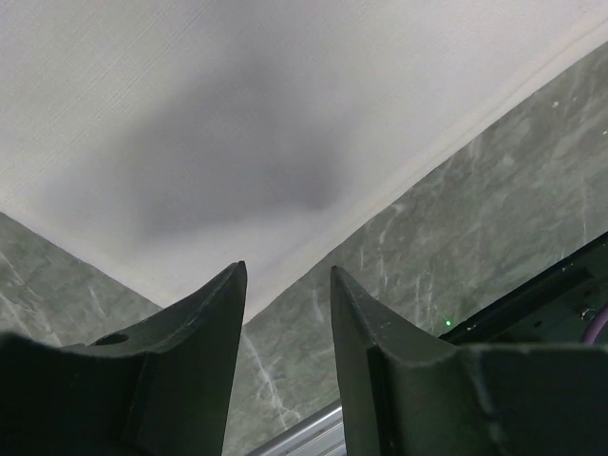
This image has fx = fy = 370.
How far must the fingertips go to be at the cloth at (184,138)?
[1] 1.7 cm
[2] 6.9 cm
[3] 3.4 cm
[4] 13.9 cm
2
